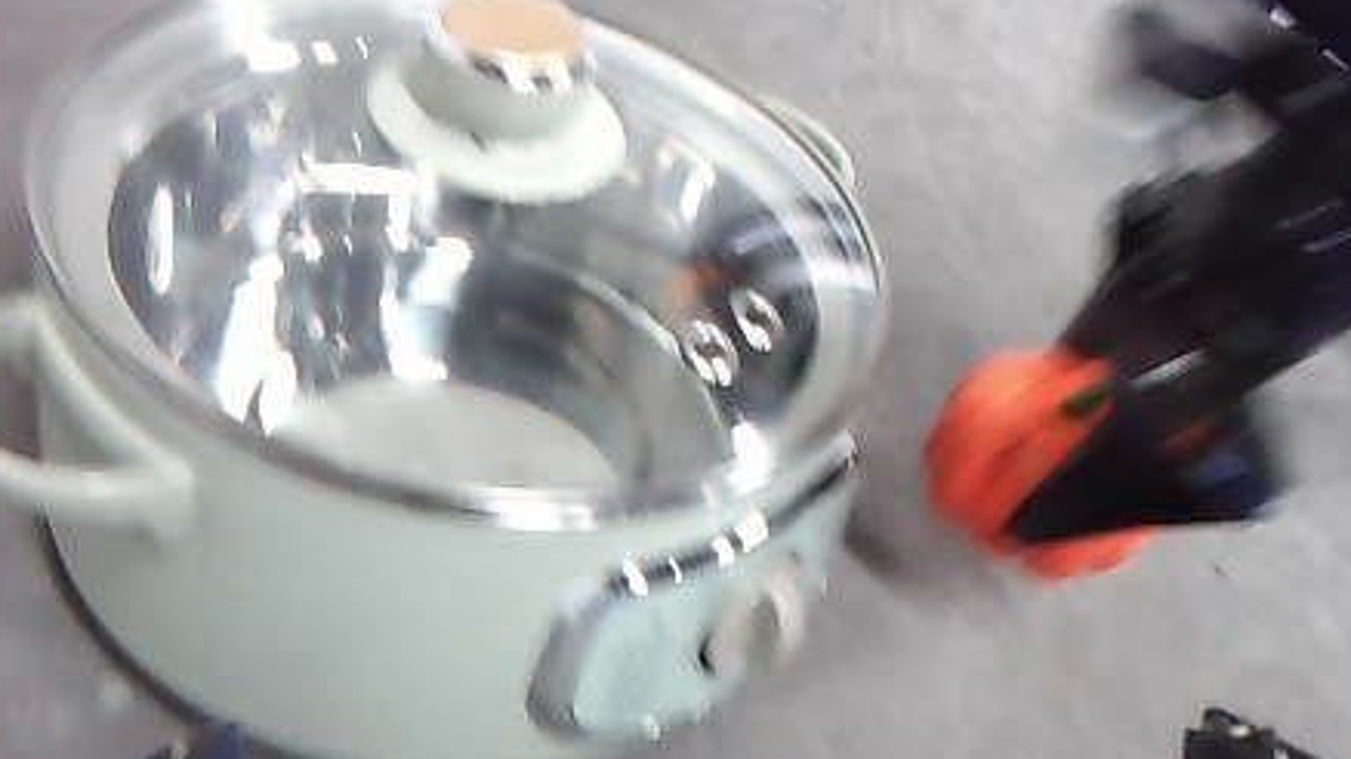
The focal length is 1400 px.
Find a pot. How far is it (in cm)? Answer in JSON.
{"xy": [436, 541], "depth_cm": 33.4}
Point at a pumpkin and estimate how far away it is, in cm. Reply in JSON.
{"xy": [1037, 458], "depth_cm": 46.2}
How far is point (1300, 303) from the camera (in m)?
0.40
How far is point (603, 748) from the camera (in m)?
0.42
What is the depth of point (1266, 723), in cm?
53.5
